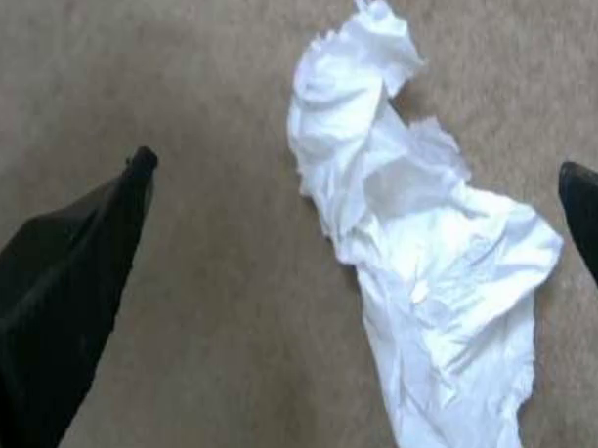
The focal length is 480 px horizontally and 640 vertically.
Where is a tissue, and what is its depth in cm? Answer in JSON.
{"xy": [420, 272], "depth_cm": 18.5}
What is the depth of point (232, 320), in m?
0.20
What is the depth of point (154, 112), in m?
0.23
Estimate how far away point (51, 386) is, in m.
0.08
